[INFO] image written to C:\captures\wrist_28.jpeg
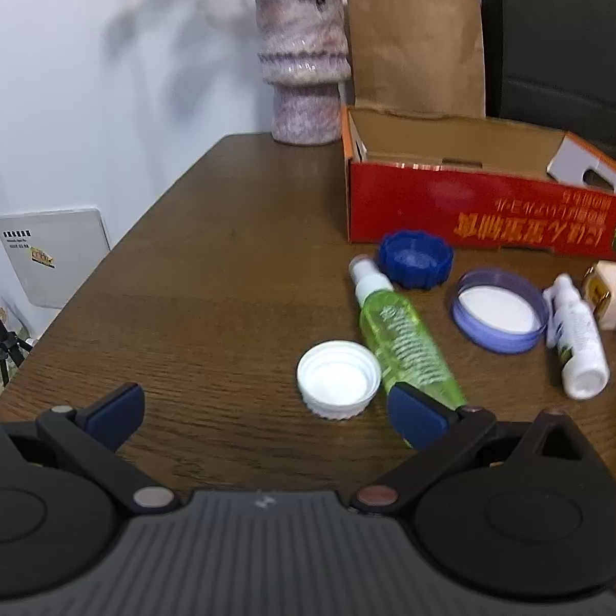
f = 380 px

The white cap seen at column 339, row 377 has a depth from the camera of 0.179 m.
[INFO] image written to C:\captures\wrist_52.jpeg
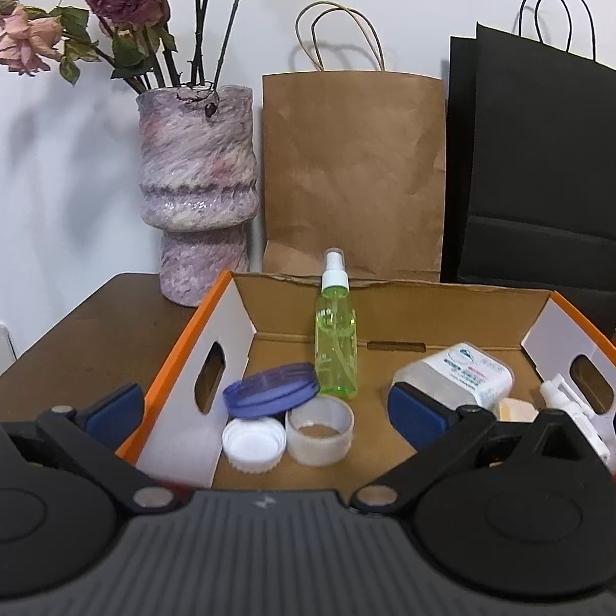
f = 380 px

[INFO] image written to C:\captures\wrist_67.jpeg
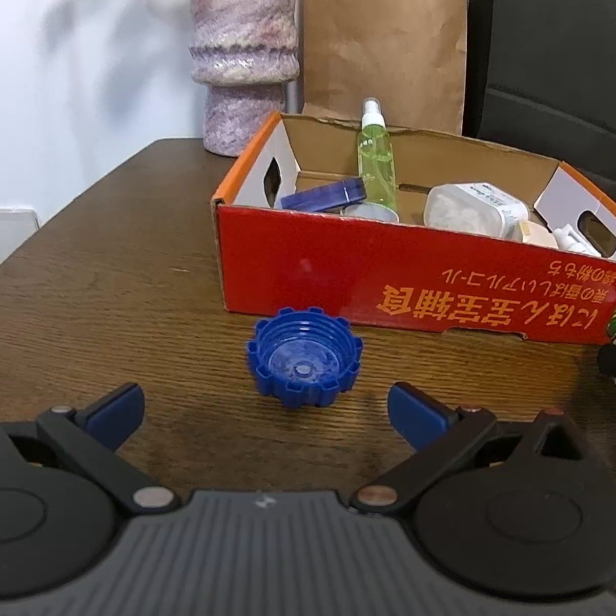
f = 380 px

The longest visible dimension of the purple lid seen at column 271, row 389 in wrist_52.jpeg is 0.064 m.
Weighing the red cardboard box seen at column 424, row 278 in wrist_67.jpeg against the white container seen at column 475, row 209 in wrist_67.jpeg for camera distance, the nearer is the red cardboard box.
